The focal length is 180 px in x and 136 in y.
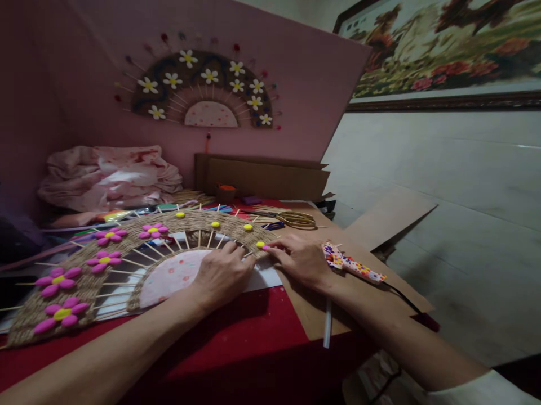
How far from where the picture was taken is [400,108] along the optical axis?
127.7 centimetres

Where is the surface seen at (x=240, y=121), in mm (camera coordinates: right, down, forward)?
(-91, -319, 515)

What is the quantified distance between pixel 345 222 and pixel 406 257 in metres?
0.50

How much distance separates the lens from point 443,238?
116.7 centimetres

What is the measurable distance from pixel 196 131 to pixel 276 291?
559 millimetres

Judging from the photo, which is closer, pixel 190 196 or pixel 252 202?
pixel 190 196

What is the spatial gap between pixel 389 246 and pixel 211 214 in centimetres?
146.7

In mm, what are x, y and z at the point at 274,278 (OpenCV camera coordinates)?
(7, 190, 332)

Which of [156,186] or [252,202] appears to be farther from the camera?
[252,202]

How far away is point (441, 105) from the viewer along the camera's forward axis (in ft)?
3.67

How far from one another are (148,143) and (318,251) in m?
0.57

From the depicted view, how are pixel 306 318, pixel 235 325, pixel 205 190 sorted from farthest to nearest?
pixel 205 190 → pixel 306 318 → pixel 235 325

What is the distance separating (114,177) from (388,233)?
62.73 inches

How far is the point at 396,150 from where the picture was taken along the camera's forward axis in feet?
4.43

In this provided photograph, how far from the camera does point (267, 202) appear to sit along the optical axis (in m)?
0.64

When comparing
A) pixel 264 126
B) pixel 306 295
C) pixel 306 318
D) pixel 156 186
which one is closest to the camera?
pixel 306 318

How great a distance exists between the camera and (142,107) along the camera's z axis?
1.316 feet

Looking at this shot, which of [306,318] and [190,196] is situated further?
[190,196]

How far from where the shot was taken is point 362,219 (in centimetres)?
152.9

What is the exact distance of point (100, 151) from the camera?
378mm

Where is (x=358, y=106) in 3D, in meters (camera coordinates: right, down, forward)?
(0.710, -1.047, 1.548)

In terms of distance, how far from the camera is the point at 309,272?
0.28m

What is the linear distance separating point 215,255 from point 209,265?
2.1 cm
